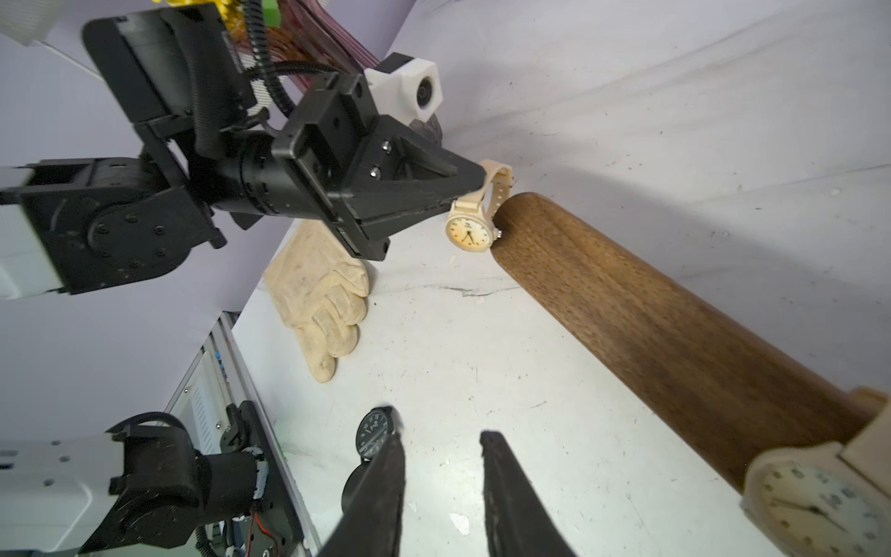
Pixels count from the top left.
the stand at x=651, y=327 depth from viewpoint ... 14.1 centimeters
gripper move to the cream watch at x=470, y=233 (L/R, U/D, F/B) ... right 1.7 centimeters; up 2.3 centimeters; forward 11.6 centimeters
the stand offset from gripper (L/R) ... right 9.4 centimeters
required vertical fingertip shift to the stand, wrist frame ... up 0.4 centimeters
